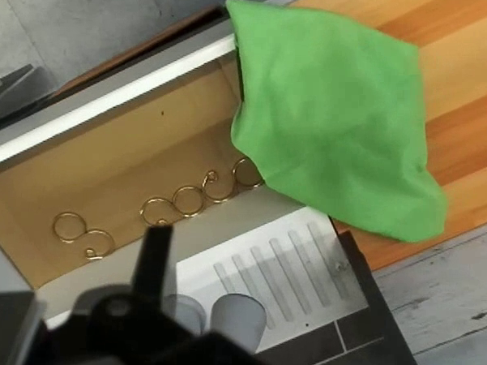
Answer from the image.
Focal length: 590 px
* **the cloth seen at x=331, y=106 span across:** 166 mm
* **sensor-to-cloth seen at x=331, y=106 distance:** 487 mm
